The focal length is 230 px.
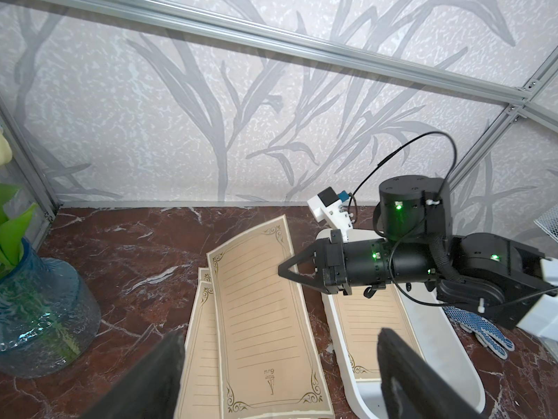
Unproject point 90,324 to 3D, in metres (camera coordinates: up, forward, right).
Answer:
(-0.170, 0.372, -0.298)

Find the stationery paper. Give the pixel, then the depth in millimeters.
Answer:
[262,326], 363 millimeters

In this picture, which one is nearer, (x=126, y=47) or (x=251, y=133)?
(x=126, y=47)

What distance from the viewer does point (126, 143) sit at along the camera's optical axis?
20.01 inches

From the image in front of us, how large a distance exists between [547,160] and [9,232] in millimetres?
1082

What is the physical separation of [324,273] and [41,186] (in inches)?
24.29

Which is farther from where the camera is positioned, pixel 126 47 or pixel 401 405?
pixel 126 47

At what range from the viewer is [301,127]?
0.590 meters

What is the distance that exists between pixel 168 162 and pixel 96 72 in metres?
0.201

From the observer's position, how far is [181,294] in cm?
46.3

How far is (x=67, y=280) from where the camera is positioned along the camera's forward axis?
0.325 meters

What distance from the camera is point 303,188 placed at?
73.0 cm

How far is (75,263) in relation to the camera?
1.501ft

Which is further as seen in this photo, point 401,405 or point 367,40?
point 367,40

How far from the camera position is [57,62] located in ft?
1.276

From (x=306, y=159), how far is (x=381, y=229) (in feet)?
1.242

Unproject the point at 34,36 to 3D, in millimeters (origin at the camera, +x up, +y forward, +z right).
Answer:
(250, 362, -379)

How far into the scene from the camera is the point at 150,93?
455 millimetres
